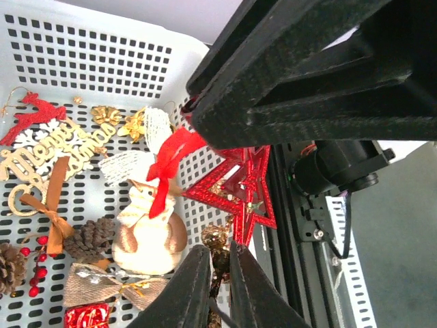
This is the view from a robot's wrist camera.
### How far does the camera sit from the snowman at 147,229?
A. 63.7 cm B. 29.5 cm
B.

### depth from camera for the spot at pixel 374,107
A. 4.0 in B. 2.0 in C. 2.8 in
C.

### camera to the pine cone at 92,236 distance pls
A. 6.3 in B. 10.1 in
B.

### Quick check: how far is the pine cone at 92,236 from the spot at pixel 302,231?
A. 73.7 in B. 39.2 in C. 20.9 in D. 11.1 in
D.

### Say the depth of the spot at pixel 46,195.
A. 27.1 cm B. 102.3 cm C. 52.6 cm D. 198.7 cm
A.

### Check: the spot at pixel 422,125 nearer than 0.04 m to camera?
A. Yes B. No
B.

